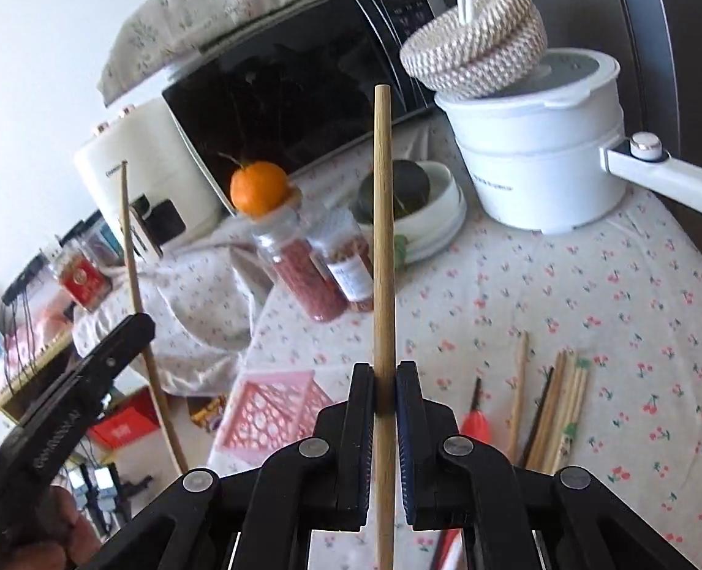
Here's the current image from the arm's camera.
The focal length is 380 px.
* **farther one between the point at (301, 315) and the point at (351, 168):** point at (351, 168)
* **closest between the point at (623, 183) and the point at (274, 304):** point at (623, 183)
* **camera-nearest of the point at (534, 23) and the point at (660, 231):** point at (534, 23)
